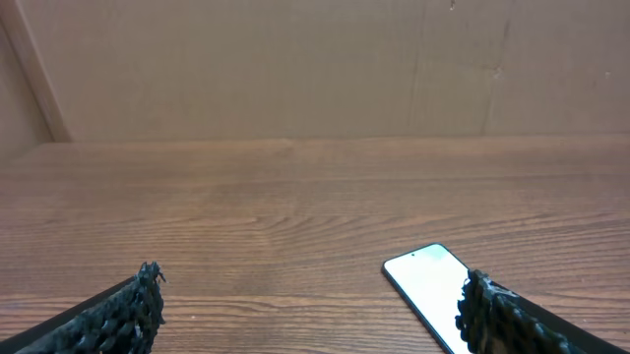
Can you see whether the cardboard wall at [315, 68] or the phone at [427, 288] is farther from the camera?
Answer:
The cardboard wall.
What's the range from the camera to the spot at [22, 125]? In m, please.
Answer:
0.605 metres.
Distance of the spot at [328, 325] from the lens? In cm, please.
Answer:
27.4 centimetres.
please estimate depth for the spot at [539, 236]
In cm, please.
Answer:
36.3 centimetres.
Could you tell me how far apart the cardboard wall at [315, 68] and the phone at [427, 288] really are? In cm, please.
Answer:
41.6 centimetres.
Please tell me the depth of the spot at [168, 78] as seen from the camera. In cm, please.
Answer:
57.8 centimetres.
